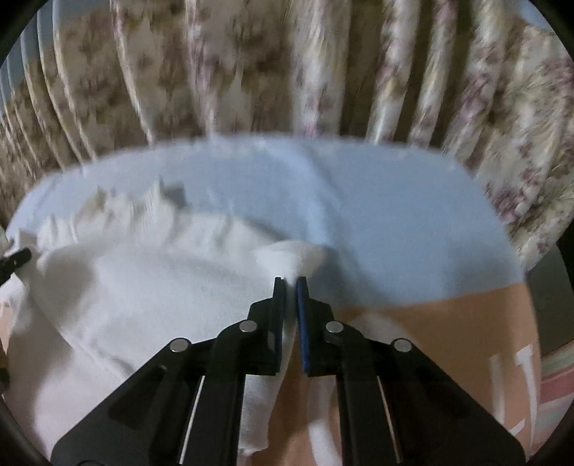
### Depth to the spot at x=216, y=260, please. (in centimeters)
15.4 centimeters

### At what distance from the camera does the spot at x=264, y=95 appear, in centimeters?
43.2 centimeters

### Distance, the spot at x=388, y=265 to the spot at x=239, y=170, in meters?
0.189 meters

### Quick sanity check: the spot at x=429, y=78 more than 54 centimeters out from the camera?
Nope

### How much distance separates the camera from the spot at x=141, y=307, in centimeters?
13.0 centimeters

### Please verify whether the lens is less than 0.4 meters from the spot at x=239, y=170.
Yep

